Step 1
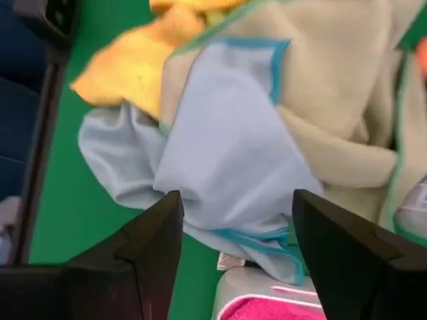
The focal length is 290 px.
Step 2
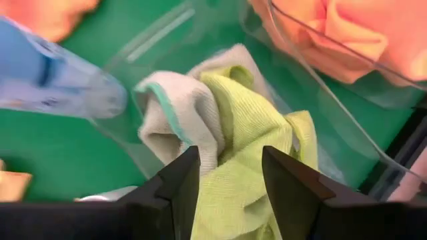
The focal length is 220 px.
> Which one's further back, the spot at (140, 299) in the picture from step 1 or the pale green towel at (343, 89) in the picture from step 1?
The pale green towel at (343, 89) in the picture from step 1, I'd say.
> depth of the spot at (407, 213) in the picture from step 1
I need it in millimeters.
I'd estimate 259 mm.
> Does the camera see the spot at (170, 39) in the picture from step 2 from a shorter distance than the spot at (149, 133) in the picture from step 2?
No
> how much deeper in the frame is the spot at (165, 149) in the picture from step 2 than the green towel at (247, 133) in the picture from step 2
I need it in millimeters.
The gap is 28 mm.
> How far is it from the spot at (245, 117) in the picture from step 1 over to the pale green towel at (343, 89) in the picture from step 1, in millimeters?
Around 73 mm.
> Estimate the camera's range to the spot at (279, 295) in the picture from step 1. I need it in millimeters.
It's 208 mm away.
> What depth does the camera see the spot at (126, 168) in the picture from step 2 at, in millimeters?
I'd estimate 271 mm.
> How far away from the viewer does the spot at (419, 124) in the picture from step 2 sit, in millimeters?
I'd estimate 252 mm.
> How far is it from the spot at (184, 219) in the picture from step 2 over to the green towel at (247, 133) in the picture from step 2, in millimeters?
It's about 104 mm.
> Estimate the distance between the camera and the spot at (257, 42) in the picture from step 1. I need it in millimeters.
I'd say 204 mm.
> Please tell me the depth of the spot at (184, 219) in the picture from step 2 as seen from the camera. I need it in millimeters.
I'd say 72 mm.
